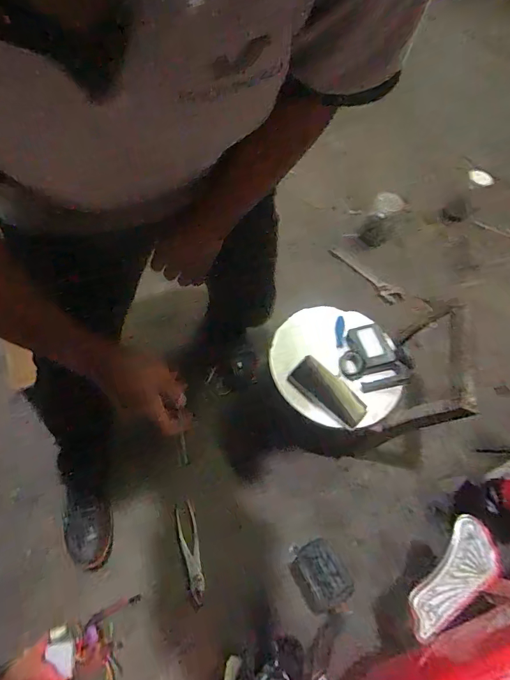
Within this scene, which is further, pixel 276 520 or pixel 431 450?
pixel 431 450

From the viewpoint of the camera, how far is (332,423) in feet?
2.734

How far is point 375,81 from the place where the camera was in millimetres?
311

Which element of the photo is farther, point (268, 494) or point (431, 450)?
point (431, 450)

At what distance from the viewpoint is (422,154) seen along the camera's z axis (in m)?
1.571

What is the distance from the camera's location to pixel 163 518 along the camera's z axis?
2.962 feet

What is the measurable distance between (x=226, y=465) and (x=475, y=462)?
0.629 metres

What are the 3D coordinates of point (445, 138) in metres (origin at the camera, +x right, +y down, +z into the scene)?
(0.743, -0.804, 1.538)

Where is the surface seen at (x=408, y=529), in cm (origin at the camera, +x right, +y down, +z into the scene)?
(33.6, 41.3, 97.3)

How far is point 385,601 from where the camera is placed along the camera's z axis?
0.906 m

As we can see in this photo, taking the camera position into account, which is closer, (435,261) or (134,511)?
(134,511)

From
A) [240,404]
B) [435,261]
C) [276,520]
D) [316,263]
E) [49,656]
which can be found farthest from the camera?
[435,261]

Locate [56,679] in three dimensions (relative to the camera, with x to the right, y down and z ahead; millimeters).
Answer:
(-359, 600, 739)

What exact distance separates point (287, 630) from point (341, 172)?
1.282 metres

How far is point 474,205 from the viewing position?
1.490 m

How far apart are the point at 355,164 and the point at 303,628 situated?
1.295 meters

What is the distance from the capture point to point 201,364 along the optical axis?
109.1 centimetres

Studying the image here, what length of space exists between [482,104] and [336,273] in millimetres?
922

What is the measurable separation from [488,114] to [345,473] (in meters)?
1.436

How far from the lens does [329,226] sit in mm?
1368

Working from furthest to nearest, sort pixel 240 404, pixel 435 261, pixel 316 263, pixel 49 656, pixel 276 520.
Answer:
pixel 435 261, pixel 316 263, pixel 240 404, pixel 276 520, pixel 49 656

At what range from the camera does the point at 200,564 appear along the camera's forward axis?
0.877m

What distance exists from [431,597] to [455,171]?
1.441 meters
